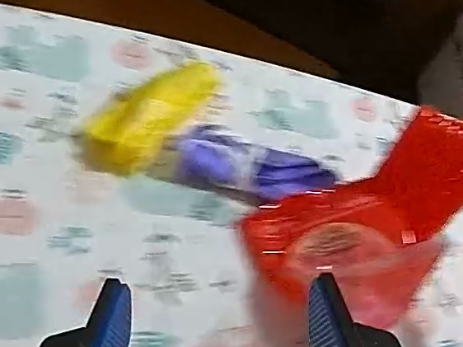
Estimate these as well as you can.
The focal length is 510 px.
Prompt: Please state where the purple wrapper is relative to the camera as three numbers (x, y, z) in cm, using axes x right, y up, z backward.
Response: [-0.2, 0.1, -27.5]

